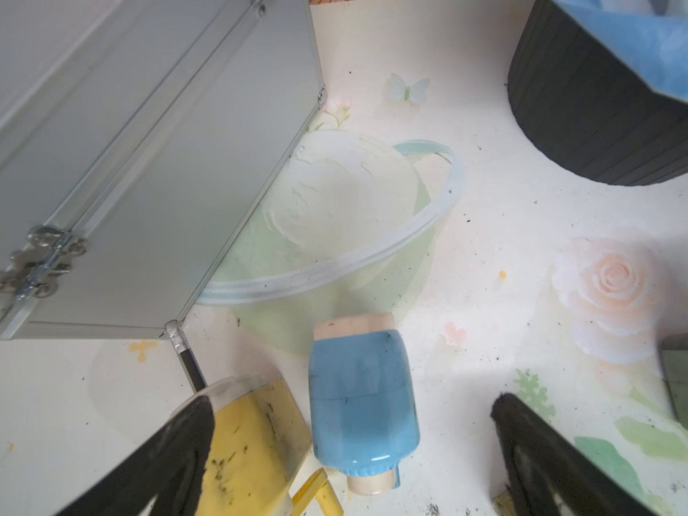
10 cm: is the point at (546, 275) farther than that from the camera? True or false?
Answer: true
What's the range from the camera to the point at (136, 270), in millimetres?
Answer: about 182 mm
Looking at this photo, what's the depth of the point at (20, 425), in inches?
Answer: about 9.5 in
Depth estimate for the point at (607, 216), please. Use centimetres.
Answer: about 23.3 cm
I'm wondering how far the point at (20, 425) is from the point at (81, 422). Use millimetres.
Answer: about 49 mm
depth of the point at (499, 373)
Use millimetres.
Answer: about 212 mm
